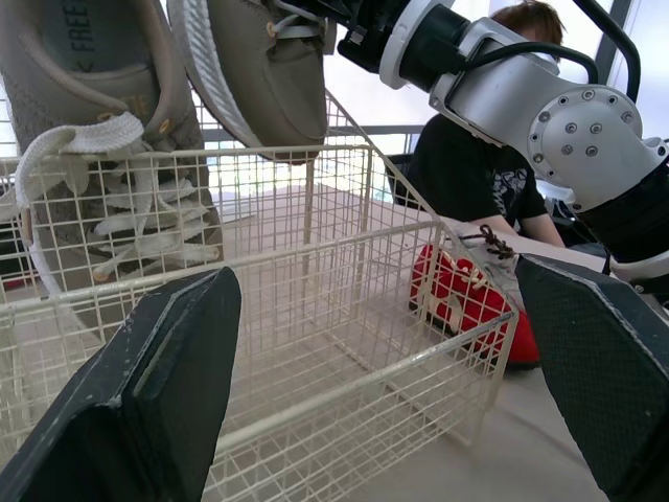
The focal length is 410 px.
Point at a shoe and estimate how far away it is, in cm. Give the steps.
Pixel: (252, 52)
Opposite edges: (190, 74), (322, 71)
Size in the image = √((322 - 190)² + (74 - 71)²) = 132 px
Real size ≈ 8.5 cm
Distance from the camera = focal length · real size / size in the image = 410 · 8.5 / 132 = 26.4 cm
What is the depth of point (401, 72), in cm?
24.7
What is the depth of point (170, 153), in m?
0.218
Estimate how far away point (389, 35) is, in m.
0.239
